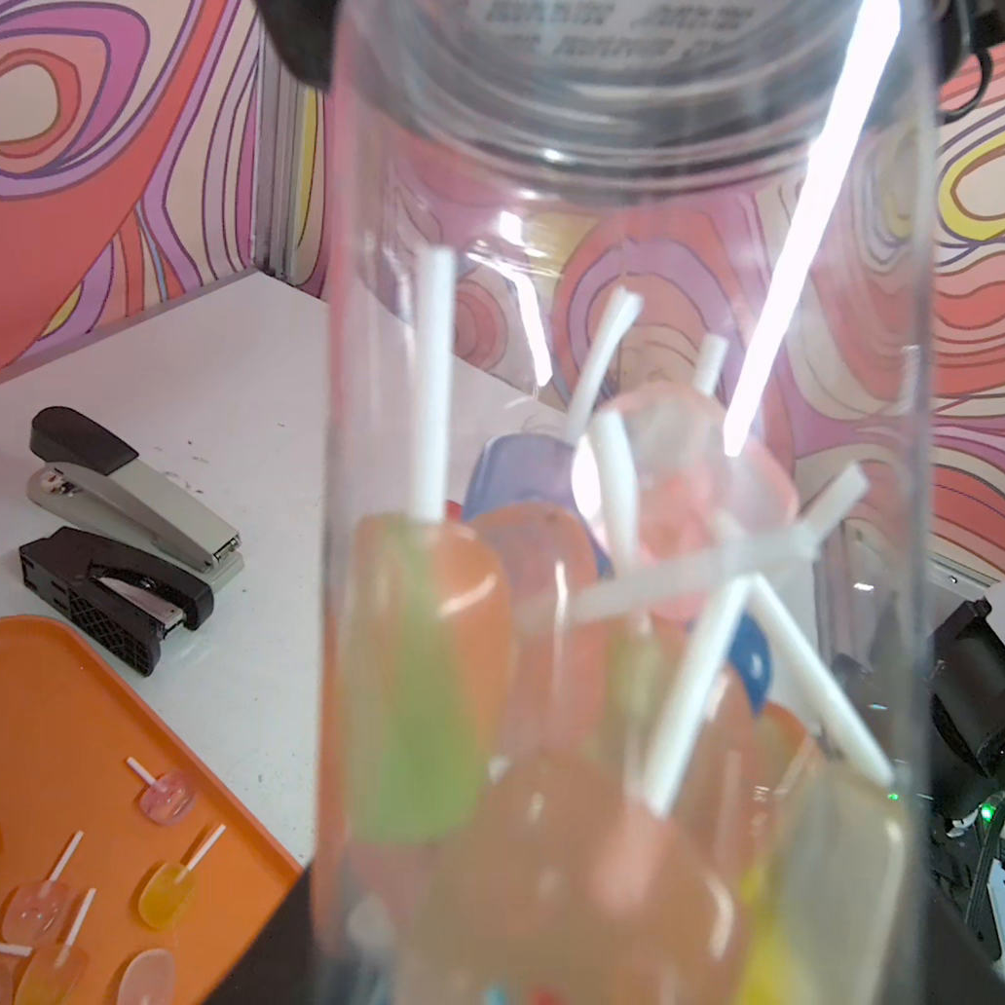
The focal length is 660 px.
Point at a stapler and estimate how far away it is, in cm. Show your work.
Location: (98, 487)
Opposite edges: (30, 441), (240, 569)
Apparent span = sqrt((240 - 30)^2 + (569 - 441)^2) = 246 px
Actual span: about 15.2 cm
Depth = focal length * actual span / apparent span = 660 * 15.2 / 246 = 40.8 cm
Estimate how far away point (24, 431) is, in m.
0.484
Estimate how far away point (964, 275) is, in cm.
61.3
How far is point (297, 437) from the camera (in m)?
0.570
